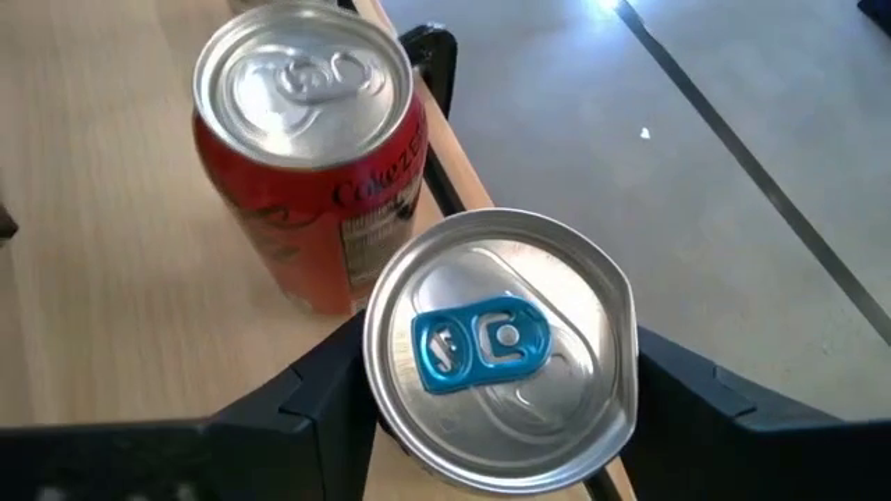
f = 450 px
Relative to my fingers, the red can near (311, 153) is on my left.
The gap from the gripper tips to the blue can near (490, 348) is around 29mm.
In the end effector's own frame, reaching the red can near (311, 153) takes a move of 45mm to the left, 40mm up and 14mm forward.
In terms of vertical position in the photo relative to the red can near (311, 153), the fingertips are further down.
